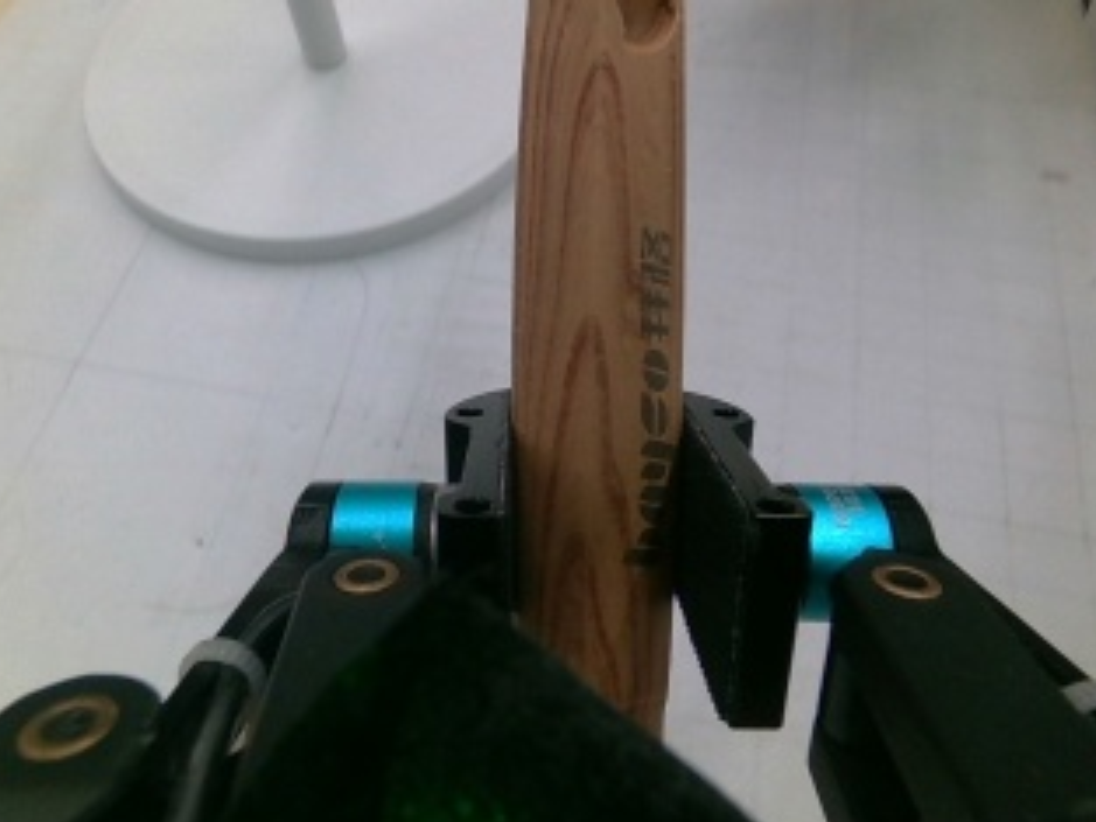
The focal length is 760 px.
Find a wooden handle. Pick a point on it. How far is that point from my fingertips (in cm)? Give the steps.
Where the fingertips would meet: pixel (583, 470), depth ≈ 11.4 cm
Wooden handle: pixel (597, 278), depth ≈ 9.0 cm
Forward = object depth − fingertip depth = 9.0 − 11.4 = -2.4 cm
Right of the fingertips ≈ 0.0 cm
Down from the fingertips ≈ -2.4 cm
Distance = √(forward² + right² + down²) = √((-2.4)² + 0.0² + (-2.4)²) = 3.4 cm
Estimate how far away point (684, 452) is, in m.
0.095
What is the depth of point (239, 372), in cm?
27.2
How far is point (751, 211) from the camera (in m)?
0.299
